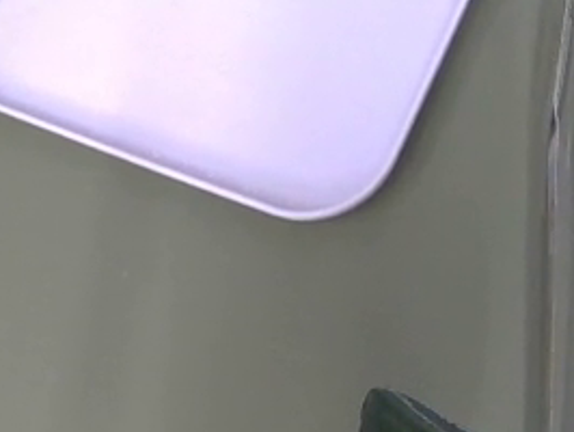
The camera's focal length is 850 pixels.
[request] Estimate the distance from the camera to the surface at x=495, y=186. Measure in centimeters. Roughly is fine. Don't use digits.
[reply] thirty-three centimetres
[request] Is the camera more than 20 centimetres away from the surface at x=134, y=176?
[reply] yes
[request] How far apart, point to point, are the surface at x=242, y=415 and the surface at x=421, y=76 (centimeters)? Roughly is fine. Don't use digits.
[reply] fifteen centimetres
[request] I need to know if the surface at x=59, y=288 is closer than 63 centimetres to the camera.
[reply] yes
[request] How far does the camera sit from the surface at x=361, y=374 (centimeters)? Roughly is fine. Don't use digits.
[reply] thirty-two centimetres
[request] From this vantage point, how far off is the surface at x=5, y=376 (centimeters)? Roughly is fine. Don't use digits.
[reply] thirty-five centimetres
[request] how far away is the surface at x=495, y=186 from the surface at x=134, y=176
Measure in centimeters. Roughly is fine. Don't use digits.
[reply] fourteen centimetres
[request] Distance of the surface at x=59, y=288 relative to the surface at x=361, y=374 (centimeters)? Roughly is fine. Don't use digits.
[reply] thirteen centimetres
